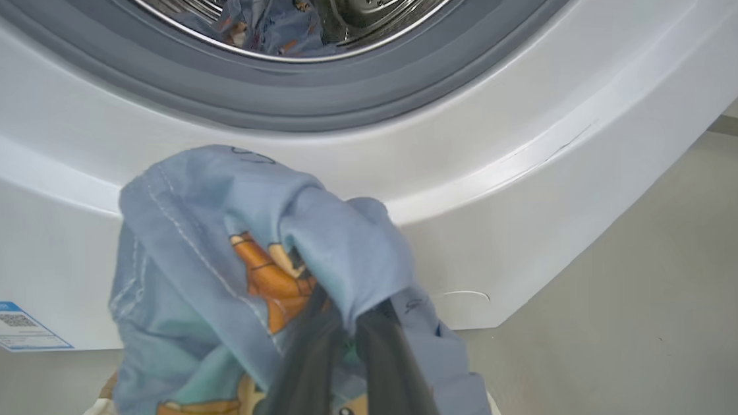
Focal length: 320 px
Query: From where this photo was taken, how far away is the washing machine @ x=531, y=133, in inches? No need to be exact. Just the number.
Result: 8
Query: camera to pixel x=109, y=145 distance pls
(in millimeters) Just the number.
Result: 172
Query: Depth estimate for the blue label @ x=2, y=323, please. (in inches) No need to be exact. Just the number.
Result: 10
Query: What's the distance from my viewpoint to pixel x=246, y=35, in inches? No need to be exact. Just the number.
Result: 12
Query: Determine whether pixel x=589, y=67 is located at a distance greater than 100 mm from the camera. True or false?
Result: true
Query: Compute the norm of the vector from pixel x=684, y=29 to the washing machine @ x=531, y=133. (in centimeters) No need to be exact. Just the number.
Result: 9
